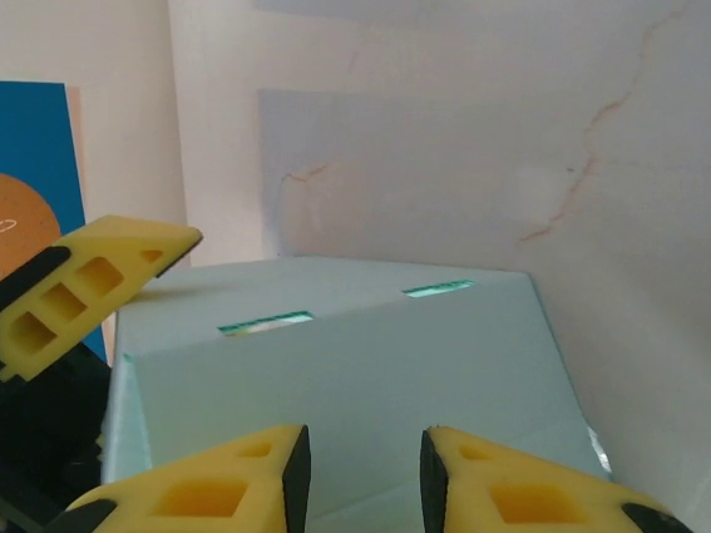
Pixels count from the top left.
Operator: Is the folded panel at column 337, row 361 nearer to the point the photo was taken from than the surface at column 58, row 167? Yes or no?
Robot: yes
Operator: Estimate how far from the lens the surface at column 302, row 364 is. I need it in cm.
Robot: Estimated at 10.2 cm.
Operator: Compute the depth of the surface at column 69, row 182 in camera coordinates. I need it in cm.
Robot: Approximately 65.4 cm.
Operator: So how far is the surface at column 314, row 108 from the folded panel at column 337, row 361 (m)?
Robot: The distance is about 0.176 m.
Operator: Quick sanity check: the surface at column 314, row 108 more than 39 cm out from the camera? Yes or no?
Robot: no
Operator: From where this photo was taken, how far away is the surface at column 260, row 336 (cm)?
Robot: Its depth is about 10.0 cm.
